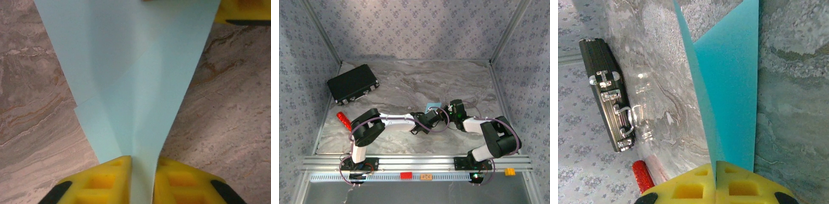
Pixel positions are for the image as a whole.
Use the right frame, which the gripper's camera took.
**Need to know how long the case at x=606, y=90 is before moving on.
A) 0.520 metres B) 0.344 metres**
B

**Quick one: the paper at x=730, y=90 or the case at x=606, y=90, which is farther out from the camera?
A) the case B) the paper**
A

